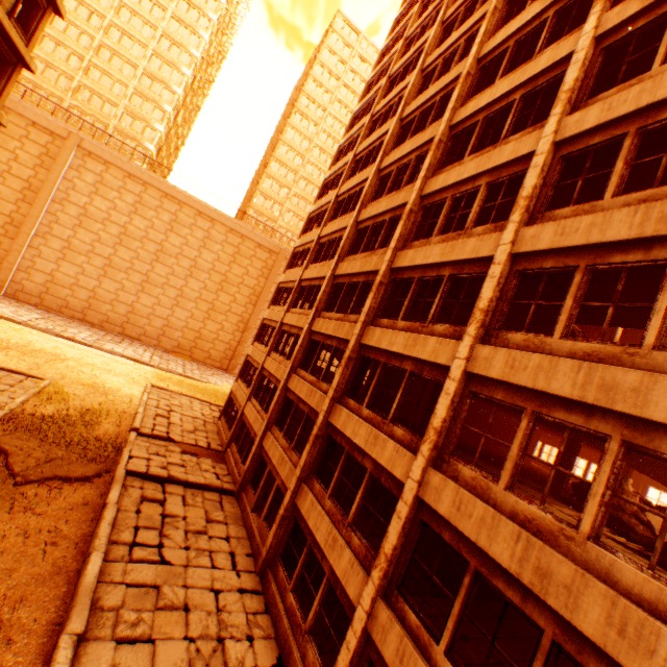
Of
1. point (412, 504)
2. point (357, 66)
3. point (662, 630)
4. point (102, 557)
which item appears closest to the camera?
point (662, 630)

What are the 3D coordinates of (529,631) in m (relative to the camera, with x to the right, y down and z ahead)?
(5.05, 7.65, 8.57)

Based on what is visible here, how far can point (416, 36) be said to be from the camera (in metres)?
21.3

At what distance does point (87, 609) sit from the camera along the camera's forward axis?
309 inches

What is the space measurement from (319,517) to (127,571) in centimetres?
560

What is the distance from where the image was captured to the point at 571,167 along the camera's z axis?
8945 millimetres

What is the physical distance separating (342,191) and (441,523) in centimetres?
1949

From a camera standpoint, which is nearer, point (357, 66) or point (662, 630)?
point (662, 630)

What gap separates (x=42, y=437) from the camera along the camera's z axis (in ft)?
48.9

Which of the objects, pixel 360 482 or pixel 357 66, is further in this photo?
pixel 357 66

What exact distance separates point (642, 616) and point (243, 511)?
46.4 ft

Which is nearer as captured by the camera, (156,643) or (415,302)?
(156,643)

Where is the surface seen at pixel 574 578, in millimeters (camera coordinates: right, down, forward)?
(3400, 3458, 4699)

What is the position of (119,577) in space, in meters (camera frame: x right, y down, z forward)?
(-5.93, 6.76, 9.23)

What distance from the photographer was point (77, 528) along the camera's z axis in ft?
35.3

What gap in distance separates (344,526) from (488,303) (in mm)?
7052

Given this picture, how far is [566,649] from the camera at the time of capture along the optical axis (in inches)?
181

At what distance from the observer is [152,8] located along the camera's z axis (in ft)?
146

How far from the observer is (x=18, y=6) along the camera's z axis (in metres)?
13.5

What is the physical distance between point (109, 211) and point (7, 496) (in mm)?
35850

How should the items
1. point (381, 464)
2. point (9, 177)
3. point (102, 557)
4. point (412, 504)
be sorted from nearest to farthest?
point (412, 504) < point (381, 464) < point (102, 557) < point (9, 177)

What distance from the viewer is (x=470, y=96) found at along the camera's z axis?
1283 centimetres

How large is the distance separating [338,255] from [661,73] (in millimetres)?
12132
